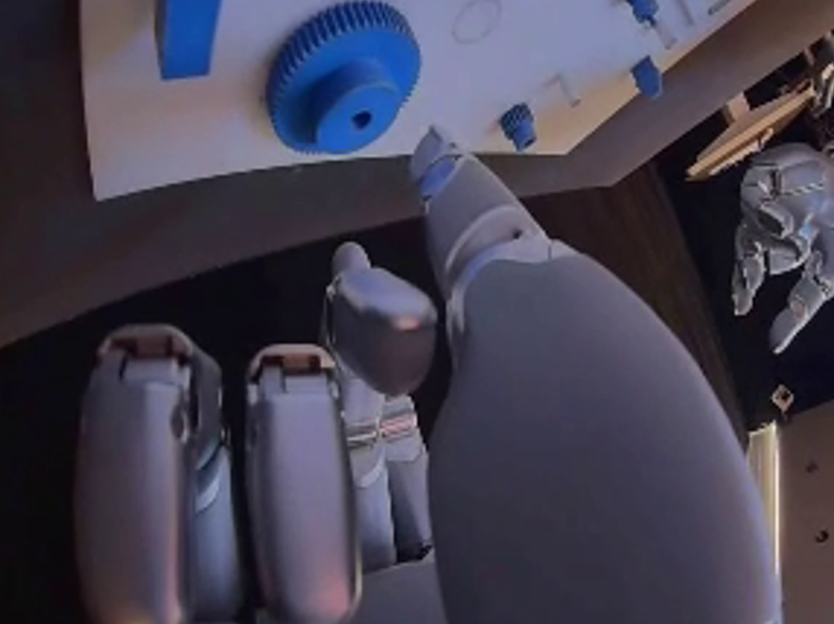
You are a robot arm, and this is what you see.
Query: Work out how far the small blue gear at column 342, row 80 is from the camera's viewpoint.
Result: 4.8 inches
Query: Please work out how wide the small blue gear at column 342, row 80 is.
Result: 2.3 inches
